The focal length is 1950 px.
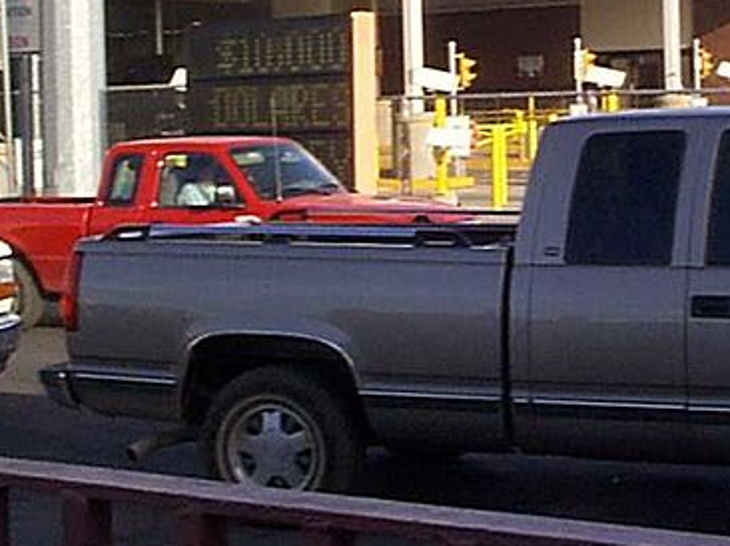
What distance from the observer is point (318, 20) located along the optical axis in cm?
2605

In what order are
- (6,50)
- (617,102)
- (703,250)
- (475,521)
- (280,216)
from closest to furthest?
(475,521)
(703,250)
(280,216)
(6,50)
(617,102)

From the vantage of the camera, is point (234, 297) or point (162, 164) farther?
point (162, 164)

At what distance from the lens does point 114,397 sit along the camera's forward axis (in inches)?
363

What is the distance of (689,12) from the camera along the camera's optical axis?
57885 mm

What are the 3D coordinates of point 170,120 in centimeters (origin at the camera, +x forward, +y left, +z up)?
(2941, 293, 230)

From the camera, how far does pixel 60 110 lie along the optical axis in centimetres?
2300

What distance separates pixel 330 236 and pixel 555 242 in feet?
3.93

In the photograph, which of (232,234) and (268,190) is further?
(268,190)

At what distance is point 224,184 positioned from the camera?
15.8m

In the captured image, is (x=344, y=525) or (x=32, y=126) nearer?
(x=344, y=525)

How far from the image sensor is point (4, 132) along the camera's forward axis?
27028mm

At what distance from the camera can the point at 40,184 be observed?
84.0 ft

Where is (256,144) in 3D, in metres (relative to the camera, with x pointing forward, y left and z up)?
(16.01, 0.89, 1.06)

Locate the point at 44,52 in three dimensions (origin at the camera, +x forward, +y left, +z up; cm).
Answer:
(2323, 381, 263)

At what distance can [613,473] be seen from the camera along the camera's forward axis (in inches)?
382

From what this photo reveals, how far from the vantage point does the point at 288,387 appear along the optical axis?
28.8ft

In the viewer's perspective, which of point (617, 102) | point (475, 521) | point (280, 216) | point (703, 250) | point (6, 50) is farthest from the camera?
point (617, 102)

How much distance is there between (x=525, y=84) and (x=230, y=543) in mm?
57928

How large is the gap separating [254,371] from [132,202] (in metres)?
7.38

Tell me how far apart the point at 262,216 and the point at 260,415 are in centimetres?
646

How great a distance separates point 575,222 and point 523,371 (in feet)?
2.23

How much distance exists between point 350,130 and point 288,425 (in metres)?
17.3
